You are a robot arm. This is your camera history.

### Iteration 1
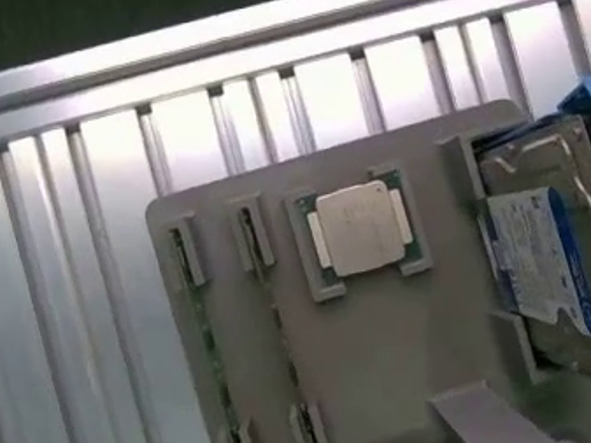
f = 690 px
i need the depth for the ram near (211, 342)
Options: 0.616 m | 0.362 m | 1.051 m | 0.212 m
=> 0.362 m

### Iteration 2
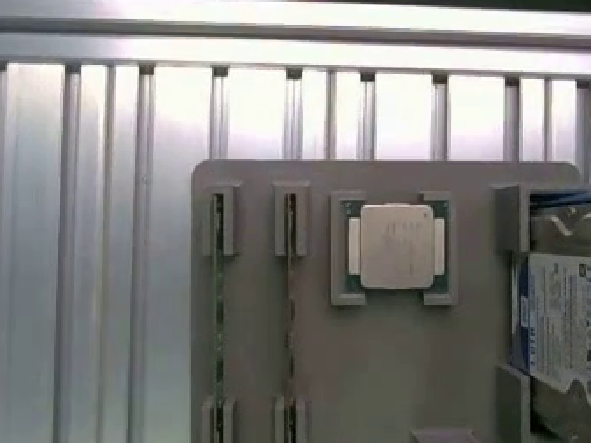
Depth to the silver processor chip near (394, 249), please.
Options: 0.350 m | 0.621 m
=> 0.350 m
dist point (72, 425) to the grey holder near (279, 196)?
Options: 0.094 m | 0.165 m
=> 0.165 m
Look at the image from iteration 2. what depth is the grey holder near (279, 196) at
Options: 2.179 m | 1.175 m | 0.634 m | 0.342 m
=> 0.342 m
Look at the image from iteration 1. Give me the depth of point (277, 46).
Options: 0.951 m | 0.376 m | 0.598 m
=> 0.376 m
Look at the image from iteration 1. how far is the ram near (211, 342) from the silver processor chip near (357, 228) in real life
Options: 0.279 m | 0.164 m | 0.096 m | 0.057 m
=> 0.096 m
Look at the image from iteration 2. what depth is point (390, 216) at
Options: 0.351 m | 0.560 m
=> 0.351 m
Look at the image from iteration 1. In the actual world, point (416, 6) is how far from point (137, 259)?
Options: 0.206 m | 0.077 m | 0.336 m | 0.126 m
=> 0.206 m
